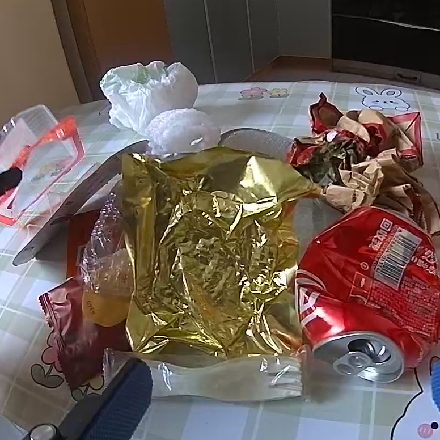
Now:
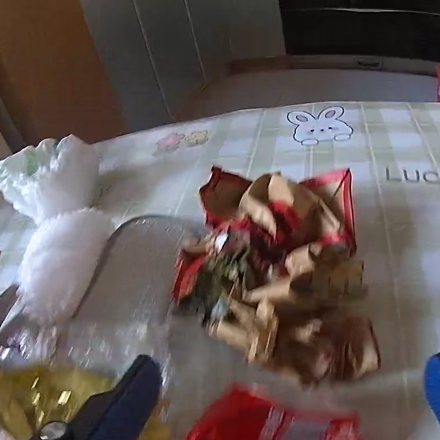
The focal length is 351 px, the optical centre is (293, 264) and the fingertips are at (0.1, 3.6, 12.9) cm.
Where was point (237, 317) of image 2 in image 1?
[343, 182]
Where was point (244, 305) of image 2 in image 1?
[352, 171]
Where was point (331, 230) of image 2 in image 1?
[407, 147]
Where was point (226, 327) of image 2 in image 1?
[336, 186]
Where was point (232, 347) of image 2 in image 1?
[336, 204]
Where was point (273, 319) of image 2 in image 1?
[380, 173]
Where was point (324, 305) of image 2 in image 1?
[407, 183]
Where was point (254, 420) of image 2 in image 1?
[368, 229]
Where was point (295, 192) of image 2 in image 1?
[383, 119]
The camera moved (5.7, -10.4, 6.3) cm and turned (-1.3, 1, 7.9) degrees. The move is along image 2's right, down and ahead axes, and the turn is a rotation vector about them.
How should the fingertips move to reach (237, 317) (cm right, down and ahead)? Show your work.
Match in image 1: (343, 182)
Lens distortion: small
With the camera's turn undone = (343, 182) rotated by (1.3, -1, -7.9) degrees = (325, 168)
Disparity in y = 168 − 317 = -149 px
Pixels from centre = 168 − 264 = -96 px
Depth = (focal length × move down − pixels from centre × move ahead) / disparity = (351 × (-10.4) − (-96) × 6.3) / (-149) = (-3650.4 − (-604.8)) / (-149) = -3045.6 / (-149) = 20.4 cm
Right of the camera = (x − centre x) × depth / focal length = (237 − 293) × 20.4 / 351 = -3.3 cm
Down from the camera = (y − centre y) × depth / focal length = (317 − 264) × 20.4 / 351 = 3.1 cm
From the fingertips = (right, down, depth) − fingertips = (-3.3, 3.1, 20.4) − (0.1, 3.6, 12.9) = (-3.4, -0.5, 7.5) cm
Between the fingers? no
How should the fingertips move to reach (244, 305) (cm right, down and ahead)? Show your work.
Match in image 1: (352, 171)
Lens distortion: small
With the camera's turn undone = (352, 171) rotated by (1.3, -1, -7.9) degrees = (332, 156)
Disparity in y = 156 − 305 = -149 px
Pixels from centre = 156 − 264 = -108 px
Depth = (focal length × move down − pixels from centre × move ahead) / disparity = (351 × (-10.4) − (-108) × 6.3) / (-149) = (-3650.4 − (-680.4)) / (-149) = -2970 / (-149) = 19.9 cm
Right of the camera = (x − centre x) × depth / focal length = (244 − 293) × 19.9 / 351 = -2.8 cm
Down from the camera = (y − centre y) × depth / focal length = (305 − 264) × 19.9 / 351 = 2.3 cm
From the fingertips = (right, down, depth) − fingertips = (-2.8, 2.3, 19.9) − (0.1, 3.6, 12.9) = (-2.9, -1.3, 7.0) cm
Between the fingers? no
